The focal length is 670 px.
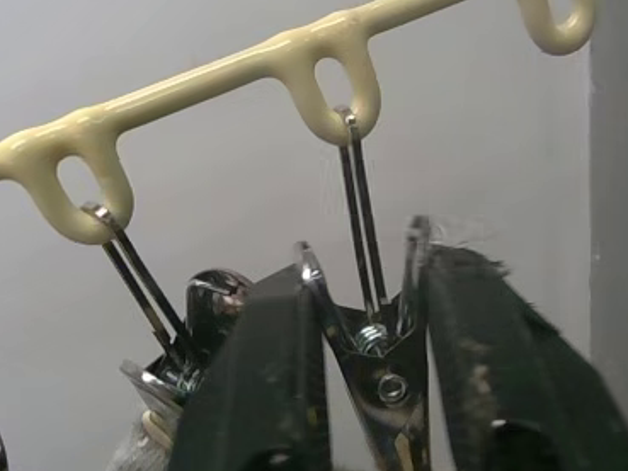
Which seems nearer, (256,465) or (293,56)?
(256,465)

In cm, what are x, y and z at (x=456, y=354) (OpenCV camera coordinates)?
(1.6, 1.3, 7.5)

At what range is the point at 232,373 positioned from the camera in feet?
0.26

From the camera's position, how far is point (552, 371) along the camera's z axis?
7.3 cm

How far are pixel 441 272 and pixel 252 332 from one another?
0.094 feet

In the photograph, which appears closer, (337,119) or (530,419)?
(530,419)

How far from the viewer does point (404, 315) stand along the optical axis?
4.19 inches

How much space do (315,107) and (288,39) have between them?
0.052 feet

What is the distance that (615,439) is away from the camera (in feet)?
0.22

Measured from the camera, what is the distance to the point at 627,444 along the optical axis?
0.216 ft

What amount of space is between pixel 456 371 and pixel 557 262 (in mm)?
917

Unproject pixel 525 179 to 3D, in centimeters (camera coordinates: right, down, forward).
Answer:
(27.7, -7.3, 87.0)

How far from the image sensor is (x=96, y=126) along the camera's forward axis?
0.382 ft

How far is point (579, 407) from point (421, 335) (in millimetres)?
33

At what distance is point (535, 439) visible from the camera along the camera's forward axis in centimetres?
6.6

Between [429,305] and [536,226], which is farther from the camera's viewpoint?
[536,226]

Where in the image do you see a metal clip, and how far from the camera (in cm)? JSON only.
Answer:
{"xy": [373, 351], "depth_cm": 10.4}

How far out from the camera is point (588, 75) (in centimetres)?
83.5
